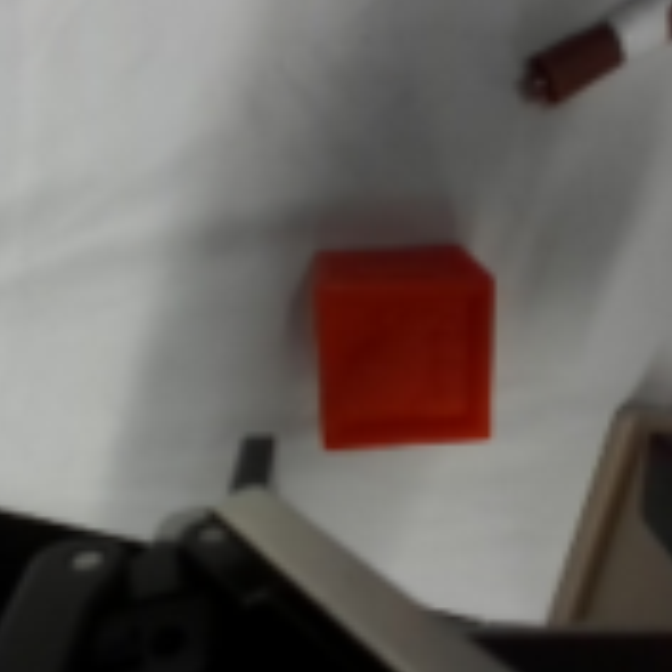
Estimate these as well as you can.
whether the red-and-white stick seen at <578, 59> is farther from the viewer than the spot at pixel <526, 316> no
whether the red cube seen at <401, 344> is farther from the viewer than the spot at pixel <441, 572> no
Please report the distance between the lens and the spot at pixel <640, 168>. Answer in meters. approx. 0.253 m
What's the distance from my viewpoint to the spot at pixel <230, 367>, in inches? approx. 10.6 in
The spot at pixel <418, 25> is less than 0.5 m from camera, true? yes
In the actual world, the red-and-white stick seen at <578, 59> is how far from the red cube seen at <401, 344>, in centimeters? approx. 11.1 cm
